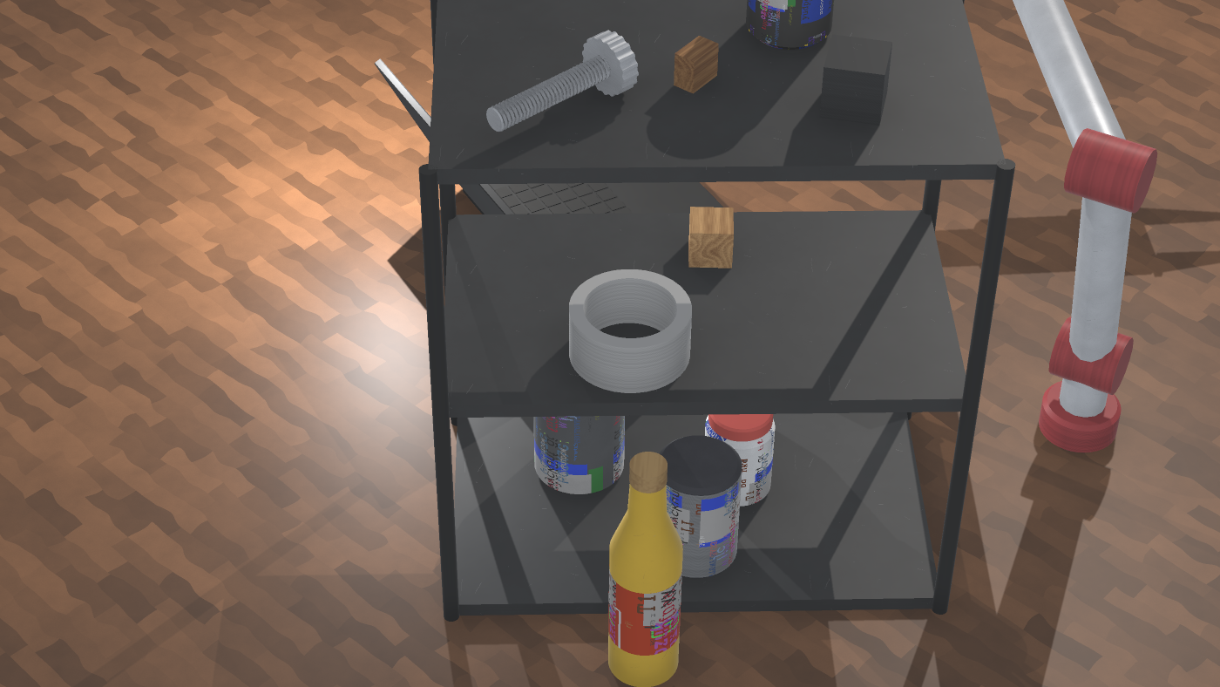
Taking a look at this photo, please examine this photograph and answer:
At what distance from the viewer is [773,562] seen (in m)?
2.04

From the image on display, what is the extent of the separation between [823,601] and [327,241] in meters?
0.71

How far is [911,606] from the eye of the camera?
2013 mm

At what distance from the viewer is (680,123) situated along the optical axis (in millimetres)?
1739

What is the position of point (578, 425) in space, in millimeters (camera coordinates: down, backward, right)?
(72, -2036, -28)

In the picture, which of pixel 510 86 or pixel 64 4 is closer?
pixel 510 86

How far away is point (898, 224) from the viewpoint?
6.655 ft

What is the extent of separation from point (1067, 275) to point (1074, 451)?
0.27 meters

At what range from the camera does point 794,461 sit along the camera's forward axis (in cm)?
213.6

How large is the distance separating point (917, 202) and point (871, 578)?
57.4cm

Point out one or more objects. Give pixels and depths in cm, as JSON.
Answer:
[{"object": "bolt", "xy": [596, 69], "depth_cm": 174.1}, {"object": "block", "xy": [695, 64], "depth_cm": 175.3}]

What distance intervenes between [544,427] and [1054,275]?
62.1 centimetres

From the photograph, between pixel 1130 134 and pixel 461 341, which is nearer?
pixel 461 341

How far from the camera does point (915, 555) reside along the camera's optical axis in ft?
6.71

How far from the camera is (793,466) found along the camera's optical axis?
2.13 m

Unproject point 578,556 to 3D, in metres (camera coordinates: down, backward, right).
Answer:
(0.189, -2.041, -0.028)

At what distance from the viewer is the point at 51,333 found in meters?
2.29

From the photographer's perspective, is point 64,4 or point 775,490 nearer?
point 775,490
